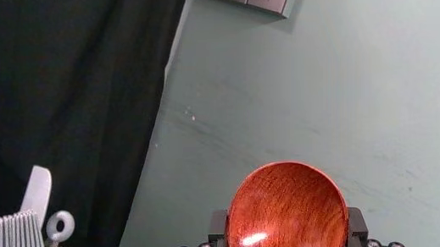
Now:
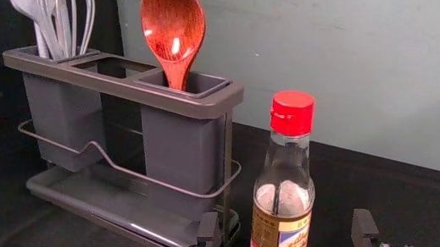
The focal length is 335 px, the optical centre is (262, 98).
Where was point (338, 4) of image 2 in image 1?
[400, 222]
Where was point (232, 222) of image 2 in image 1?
out of view
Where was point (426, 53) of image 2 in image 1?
out of view
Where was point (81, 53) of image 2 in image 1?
out of view
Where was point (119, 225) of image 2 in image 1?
out of view
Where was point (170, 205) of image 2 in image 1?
out of view
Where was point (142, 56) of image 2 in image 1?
[159, 182]
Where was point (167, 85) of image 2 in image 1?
out of view
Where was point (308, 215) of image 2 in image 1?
out of view
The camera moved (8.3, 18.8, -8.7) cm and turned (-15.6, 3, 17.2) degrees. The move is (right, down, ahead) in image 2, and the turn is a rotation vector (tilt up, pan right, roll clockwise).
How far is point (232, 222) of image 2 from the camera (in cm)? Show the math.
Same point in image 1: out of view, so can't triangulate
Depth ≈ 32.7 cm
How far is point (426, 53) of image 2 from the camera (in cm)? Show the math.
Same point in image 1: out of view, so can't triangulate
Depth ≈ 71.3 cm
